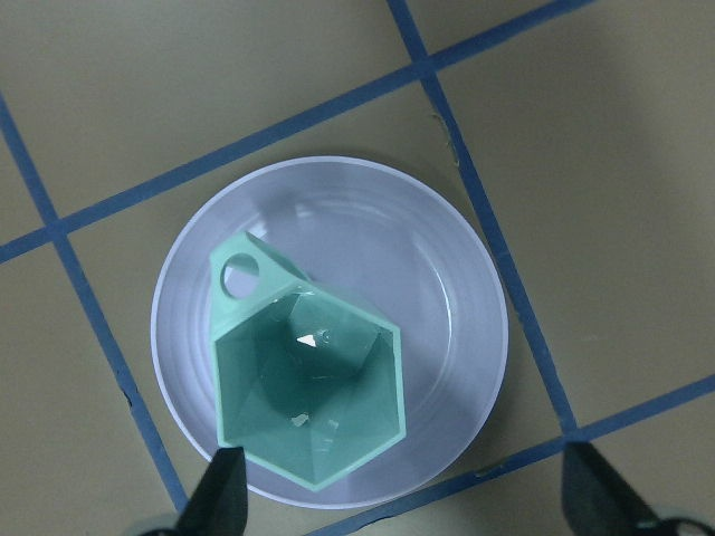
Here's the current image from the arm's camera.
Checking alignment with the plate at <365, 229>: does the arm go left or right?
left
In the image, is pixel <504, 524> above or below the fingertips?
below
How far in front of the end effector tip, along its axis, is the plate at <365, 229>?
15.3 cm
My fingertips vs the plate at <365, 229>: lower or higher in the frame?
lower
